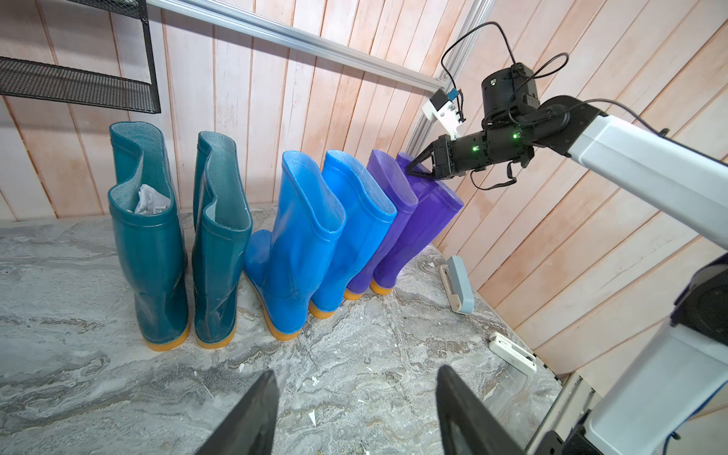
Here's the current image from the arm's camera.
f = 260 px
If I nudge the outermost teal boot near <150, 243> away from the bright blue boot near <370, 209>, which way does it travel in the photo, left or right?

left

If one person said the outermost teal boot near <150, 243> is left of the purple rubber boot near <382, 166> and another said the purple rubber boot near <382, 166> is left of the outermost teal boot near <150, 243>, which claim would be wrong, the second claim or the first claim?

the second claim

Suppose a lens blur is added that grows stronger with distance from the camera. Which of the outermost teal boot near <150, 243> or the purple rubber boot near <382, 166> would be less blurred?

the outermost teal boot

If the arm drove the camera straight at either of the outermost teal boot near <150, 243> or the purple rubber boot near <382, 166> at the same speed, which would leave less time to stop before impact?

the outermost teal boot

If a gradient fades the image to black at its top edge, which of the purple rubber boot near <382, 166> or the outermost teal boot near <150, 243> would be dimmed more?

the purple rubber boot

